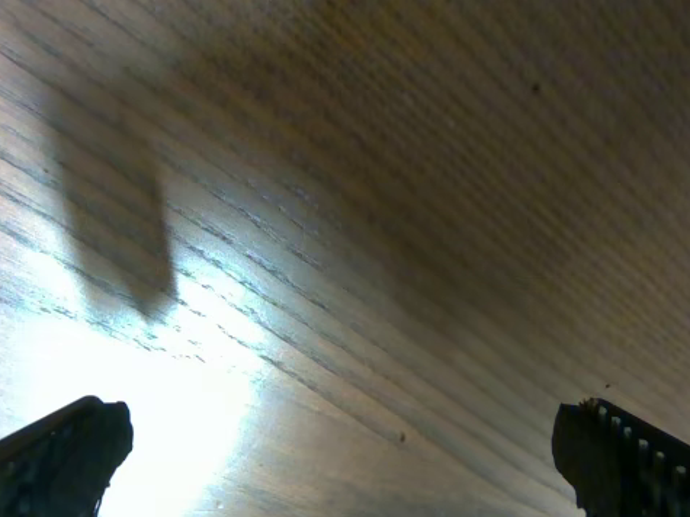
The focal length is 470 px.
> How far off is the spot at pixel column 224, row 395 from whoever took this picture?
(A) 12.8 cm (B) 8.1 cm (C) 20.4 cm
(A)
> distance from camera to the spot at pixel column 639, row 376?
(A) 7.2 cm (B) 15.1 cm
(B)
> farther from camera: the spot at pixel column 18, row 465 or the spot at pixel column 498, row 157?
(A) the spot at pixel column 498, row 157 (B) the spot at pixel column 18, row 465
(A)
> what's the gap in depth from the spot at pixel column 536, row 127 to the spot at pixel column 520, row 462
(A) 4.5 cm (B) 2.5 cm
(A)
> Where along the depth axis is the spot at pixel column 410, row 292, counting from the camera?
(A) 27.1 cm (B) 12.5 cm
(B)
> Please determine how far apart the spot at pixel column 410, row 292 and the spot at pixel column 18, row 465 are.
(A) 8.9 cm (B) 18.6 cm
(A)
> How much is the distance from the spot at pixel column 224, row 395 to the spot at pixel column 536, row 127?
(A) 4.6 cm (B) 16.0 cm (C) 7.0 cm (D) 10.6 cm
(D)
